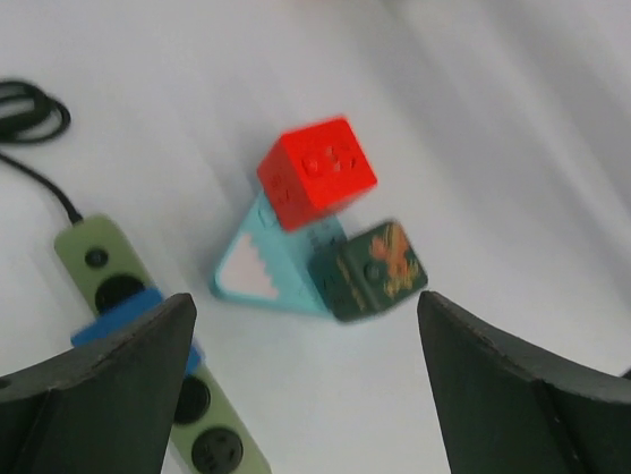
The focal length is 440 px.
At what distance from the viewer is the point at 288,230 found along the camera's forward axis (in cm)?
34.7

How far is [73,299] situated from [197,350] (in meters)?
0.13

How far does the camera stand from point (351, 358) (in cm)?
38.0

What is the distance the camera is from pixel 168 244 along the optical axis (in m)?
0.37

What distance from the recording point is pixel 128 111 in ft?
1.26

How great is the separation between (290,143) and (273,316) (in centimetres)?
15.0

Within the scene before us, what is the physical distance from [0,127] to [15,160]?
0.088ft

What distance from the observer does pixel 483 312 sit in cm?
41.2

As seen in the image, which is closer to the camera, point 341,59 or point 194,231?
point 194,231

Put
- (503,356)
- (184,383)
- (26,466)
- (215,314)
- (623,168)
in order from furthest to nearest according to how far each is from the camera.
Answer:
1. (623,168)
2. (215,314)
3. (184,383)
4. (503,356)
5. (26,466)

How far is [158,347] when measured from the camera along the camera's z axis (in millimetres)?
112

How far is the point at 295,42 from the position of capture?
1.410 ft

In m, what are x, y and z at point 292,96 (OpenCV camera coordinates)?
(-0.021, -0.131, 0.418)

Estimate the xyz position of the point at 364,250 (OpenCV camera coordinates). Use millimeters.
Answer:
(33, 9, 305)

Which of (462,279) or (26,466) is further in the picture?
(462,279)

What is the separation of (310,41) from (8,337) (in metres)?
0.37

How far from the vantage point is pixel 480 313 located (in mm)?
412

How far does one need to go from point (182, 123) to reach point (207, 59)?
0.220 ft

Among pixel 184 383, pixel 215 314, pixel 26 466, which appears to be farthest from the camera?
pixel 215 314

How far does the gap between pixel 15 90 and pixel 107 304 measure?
196 millimetres

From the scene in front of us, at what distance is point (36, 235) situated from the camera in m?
0.35

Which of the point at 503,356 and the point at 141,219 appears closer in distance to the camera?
the point at 503,356

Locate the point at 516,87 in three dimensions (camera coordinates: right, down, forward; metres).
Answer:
(0.210, -0.156, 0.469)
